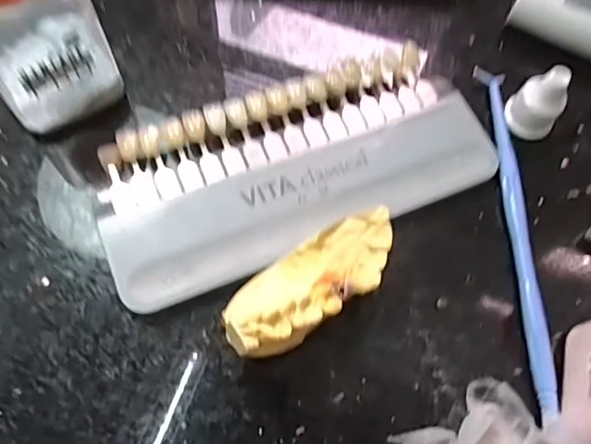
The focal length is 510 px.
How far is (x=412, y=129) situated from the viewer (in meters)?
0.20

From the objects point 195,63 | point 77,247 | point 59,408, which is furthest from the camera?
point 195,63

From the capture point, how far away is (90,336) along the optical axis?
170 mm

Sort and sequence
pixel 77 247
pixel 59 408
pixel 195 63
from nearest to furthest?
pixel 59 408 < pixel 77 247 < pixel 195 63

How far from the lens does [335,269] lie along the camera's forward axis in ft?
0.55

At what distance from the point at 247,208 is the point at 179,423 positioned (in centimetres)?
7.5

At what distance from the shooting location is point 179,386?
0.17 m

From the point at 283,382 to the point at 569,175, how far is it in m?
0.14

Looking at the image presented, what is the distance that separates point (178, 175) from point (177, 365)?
0.07 meters

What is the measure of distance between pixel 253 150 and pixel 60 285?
0.08 metres

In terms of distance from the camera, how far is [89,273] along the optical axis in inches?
7.01

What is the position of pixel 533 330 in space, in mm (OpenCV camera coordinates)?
(82, 37, 175)

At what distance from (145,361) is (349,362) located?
6.8cm

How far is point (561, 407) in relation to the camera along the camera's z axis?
165 mm

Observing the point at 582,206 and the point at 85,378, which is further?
the point at 582,206

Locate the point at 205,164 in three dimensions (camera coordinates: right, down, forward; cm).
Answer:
(-3.4, -2.1, 19.1)

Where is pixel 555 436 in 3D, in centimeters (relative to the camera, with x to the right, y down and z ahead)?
(8.0, 6.6, 15.6)

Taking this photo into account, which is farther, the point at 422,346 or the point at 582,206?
the point at 582,206

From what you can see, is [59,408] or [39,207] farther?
[39,207]

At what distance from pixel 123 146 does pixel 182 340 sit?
0.243 feet

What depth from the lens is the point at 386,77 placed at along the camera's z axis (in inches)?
8.29

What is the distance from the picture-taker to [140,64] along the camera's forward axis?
21.4cm

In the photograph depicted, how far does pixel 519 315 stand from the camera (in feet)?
0.59
